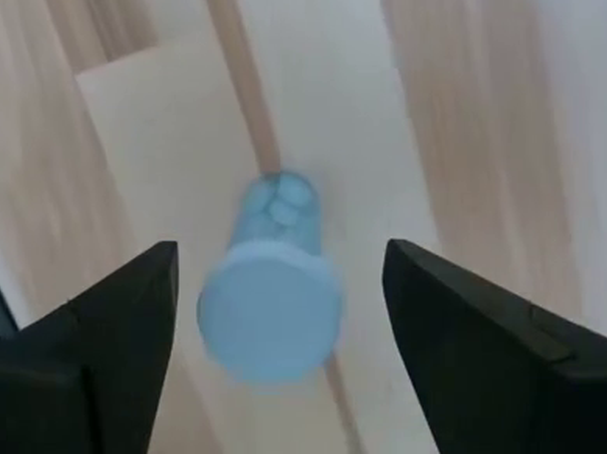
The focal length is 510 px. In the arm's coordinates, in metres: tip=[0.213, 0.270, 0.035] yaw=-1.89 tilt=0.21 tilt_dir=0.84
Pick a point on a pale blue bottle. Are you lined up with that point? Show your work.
Pale blue bottle: pixel (273, 289)
Spot straight below the gripper: (285, 264)
Error right in the image ≈ 0.000 m
Error up in the image ≈ 0.004 m
Image right, in the arm's axes = (cos(yaw), sin(yaw)) = (cos(-1.89), sin(-1.89)) = (-0.314, -0.949)
Image up, in the arm's axes = (-sin(yaw), cos(yaw)) = (0.949, -0.314)
Move = error right × image right + error up × image up = 0.000 × (-0.314, -0.949) + 0.004 × (0.949, -0.314) = (0.004, -0.001) m
New position = tip + move = (0.213, 0.270) + (0.004, -0.001) = (0.217, 0.269) m
Length of the move = √(0.004² + (-0.001)²) = 0.004 m
Lined up (within 0.02 m)? 0.004 < 0.02, so yes
